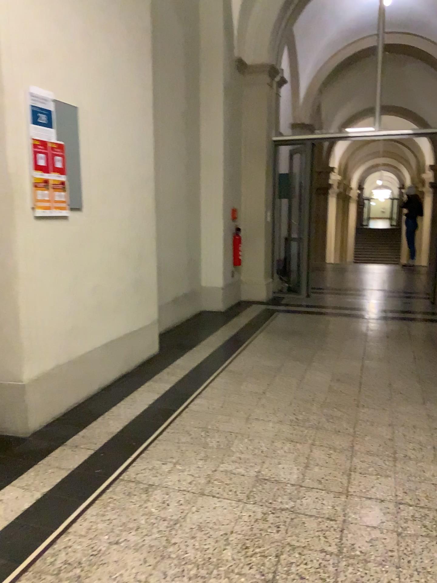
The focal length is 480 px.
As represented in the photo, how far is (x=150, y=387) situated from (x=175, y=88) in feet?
10.4

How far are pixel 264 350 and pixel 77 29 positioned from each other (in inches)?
109

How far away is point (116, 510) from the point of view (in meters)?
1.96

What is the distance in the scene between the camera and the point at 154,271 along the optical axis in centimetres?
404

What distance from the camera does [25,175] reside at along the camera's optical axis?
2514mm

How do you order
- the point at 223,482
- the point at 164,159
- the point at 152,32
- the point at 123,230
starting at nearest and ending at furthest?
the point at 223,482 < the point at 123,230 < the point at 152,32 < the point at 164,159

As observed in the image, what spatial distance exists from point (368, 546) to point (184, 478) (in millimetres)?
836

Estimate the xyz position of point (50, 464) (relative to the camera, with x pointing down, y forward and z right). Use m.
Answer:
(0.86, 2.30, -0.80)

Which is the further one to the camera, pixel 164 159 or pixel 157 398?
pixel 164 159

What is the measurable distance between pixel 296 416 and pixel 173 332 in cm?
217

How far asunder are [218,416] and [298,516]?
1.01m

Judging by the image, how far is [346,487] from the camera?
84.0 inches

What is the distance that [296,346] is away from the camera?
432 centimetres

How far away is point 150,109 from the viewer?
3824 millimetres

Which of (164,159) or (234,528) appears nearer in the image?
(234,528)

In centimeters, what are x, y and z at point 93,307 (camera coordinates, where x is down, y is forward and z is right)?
(15, 319, -83)

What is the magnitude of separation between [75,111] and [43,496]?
2096 mm

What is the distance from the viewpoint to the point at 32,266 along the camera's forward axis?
261cm

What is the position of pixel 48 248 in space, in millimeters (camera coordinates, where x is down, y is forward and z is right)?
(-207, 2705, -956)

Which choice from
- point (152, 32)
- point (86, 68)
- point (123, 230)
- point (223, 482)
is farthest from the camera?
point (152, 32)

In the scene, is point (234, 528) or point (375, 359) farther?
point (375, 359)

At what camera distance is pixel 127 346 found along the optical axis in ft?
12.0

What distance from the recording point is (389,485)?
2.15 metres
